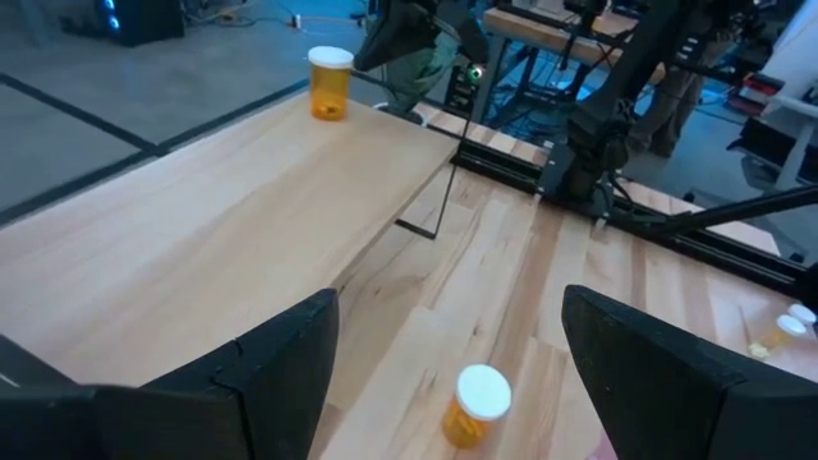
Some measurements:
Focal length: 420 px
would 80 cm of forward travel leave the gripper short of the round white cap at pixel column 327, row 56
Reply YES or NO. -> NO.
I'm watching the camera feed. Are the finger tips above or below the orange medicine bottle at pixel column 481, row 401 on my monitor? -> Above.
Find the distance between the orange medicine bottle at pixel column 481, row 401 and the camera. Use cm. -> Approximately 32.1 cm.
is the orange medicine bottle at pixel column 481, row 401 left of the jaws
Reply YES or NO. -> NO.
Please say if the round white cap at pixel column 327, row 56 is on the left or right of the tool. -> Left.
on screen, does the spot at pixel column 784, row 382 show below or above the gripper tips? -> Below.
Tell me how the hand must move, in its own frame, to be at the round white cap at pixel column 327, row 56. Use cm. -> Left: 9.8 cm, up: 8.2 cm and forward: 35.8 cm.
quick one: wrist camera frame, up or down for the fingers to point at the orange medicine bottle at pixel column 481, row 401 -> Down.
